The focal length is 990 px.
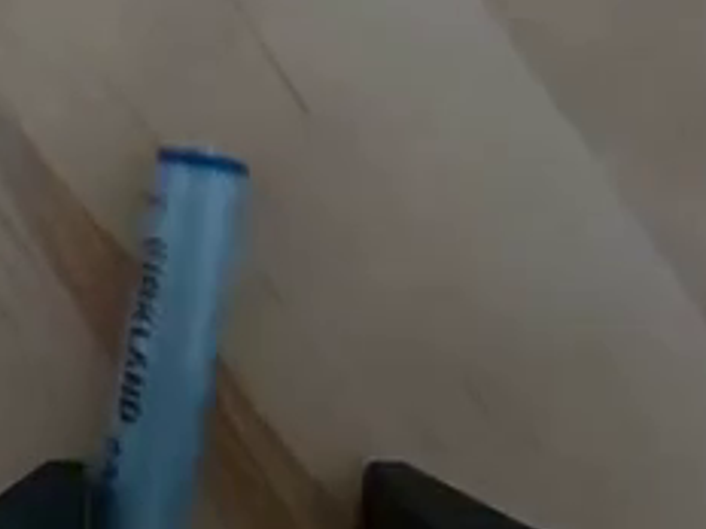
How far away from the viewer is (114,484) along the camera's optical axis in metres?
0.098

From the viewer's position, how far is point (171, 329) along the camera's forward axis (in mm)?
98

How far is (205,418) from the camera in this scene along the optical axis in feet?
0.333

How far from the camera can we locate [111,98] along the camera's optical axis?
0.336 feet

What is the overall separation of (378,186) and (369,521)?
0.035 meters

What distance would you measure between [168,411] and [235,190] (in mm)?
23

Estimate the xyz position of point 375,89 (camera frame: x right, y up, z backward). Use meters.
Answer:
(0.002, 0.018, -0.107)

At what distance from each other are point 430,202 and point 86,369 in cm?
4.0

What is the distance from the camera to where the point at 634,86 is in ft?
0.365

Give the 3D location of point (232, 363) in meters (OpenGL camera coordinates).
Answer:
(-0.013, -0.011, -0.106)

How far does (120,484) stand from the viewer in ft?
0.323

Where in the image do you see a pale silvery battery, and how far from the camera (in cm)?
[165,354], 9.8 cm

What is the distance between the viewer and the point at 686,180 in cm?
11.3

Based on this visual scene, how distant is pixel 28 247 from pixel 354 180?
0.035 m

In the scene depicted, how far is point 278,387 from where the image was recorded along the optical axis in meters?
0.107
